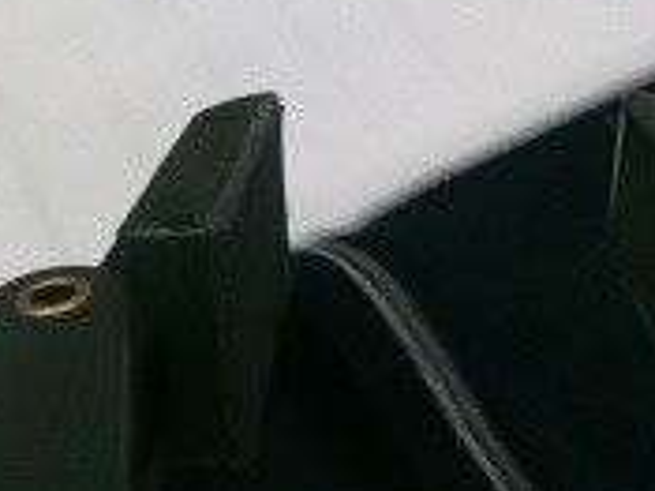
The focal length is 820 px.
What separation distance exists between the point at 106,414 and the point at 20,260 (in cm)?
16.4

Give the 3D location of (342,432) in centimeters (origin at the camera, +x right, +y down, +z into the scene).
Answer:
(0.4, 4.2, 18.7)

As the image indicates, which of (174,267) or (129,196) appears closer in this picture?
(174,267)

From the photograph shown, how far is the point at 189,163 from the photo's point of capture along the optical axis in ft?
0.318

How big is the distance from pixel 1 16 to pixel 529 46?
6.54 inches

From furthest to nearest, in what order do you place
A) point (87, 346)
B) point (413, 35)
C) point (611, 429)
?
point (413, 35) > point (611, 429) > point (87, 346)

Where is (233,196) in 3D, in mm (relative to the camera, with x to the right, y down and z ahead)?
(-10, -5, 89)

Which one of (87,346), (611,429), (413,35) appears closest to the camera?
(87,346)

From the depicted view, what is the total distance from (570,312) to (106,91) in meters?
0.148

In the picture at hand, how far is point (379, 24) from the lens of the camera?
0.254 metres

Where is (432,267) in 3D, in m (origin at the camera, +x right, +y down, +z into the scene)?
(0.027, 0.006, 0.207)

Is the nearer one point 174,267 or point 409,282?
point 174,267

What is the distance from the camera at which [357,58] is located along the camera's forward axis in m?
0.247

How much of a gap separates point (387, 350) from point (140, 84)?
0.113 m

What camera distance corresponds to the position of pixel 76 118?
24.1 cm

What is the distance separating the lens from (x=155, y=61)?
0.823 ft

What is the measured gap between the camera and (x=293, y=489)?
7.15 inches

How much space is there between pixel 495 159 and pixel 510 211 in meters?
0.018

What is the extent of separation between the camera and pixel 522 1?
0.842 feet

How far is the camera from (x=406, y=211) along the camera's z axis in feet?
0.711

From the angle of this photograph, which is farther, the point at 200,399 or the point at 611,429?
the point at 611,429

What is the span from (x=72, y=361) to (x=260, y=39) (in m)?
0.197

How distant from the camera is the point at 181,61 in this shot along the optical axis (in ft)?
0.821
